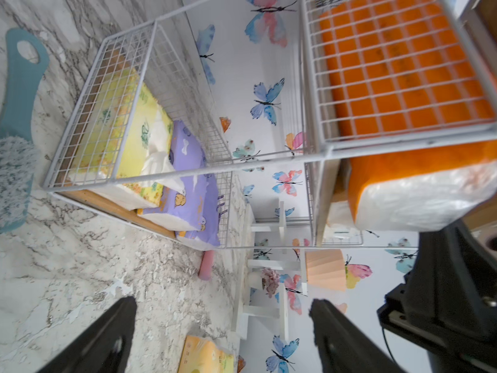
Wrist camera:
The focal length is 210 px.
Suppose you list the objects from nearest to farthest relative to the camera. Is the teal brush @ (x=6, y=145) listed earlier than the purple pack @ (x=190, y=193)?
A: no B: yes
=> B
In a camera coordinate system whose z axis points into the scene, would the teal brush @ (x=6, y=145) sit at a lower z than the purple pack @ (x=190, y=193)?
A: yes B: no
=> A
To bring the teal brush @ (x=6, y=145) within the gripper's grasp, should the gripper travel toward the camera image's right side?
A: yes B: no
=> B
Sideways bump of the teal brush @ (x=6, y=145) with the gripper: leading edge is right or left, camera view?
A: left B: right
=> A
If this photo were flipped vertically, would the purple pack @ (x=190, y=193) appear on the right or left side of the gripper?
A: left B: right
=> A
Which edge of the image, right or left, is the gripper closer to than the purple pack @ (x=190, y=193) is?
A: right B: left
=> A
